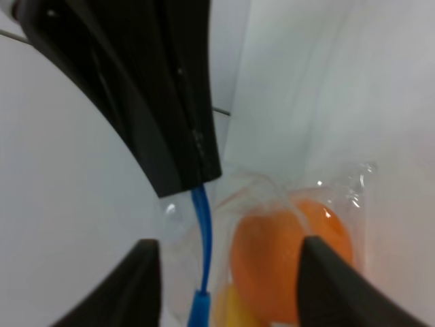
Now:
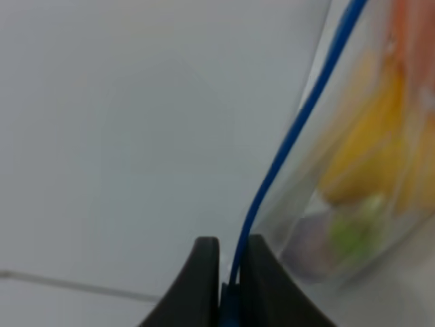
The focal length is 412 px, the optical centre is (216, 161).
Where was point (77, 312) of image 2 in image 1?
out of view
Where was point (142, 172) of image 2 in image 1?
out of view
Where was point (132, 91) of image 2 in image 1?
[53, 296]
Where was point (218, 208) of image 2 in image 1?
out of view
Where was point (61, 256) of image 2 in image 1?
out of view
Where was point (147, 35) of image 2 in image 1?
[66, 246]
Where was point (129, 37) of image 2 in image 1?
[49, 250]
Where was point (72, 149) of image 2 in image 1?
out of view
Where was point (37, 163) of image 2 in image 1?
out of view
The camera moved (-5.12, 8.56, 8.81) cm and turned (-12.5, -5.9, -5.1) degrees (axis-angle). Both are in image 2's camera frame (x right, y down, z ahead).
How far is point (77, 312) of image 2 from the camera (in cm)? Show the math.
Match in image 1: out of view, so can't triangulate
Depth ≈ 35.7 cm
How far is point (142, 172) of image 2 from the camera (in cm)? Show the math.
Match in image 1: out of view, so can't triangulate
Depth ≈ 36.0 cm
